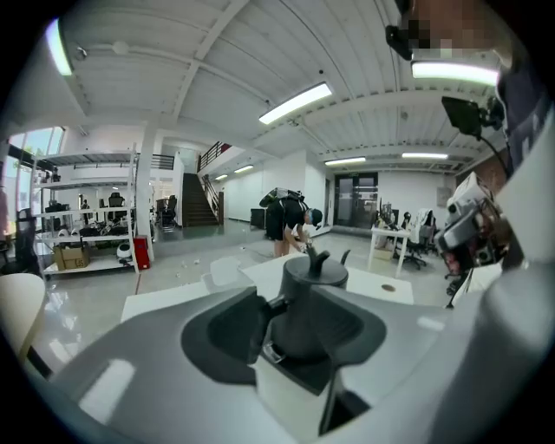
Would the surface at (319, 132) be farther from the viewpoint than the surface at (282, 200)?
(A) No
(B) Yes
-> B
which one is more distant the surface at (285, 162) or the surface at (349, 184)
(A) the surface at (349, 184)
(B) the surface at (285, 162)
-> A
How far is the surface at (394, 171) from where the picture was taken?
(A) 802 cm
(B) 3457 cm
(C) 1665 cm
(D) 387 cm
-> D
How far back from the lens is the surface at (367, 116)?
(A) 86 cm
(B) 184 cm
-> B
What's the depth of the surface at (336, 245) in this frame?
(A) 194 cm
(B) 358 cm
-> B
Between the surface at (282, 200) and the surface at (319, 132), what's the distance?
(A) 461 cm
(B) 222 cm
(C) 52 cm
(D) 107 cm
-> B
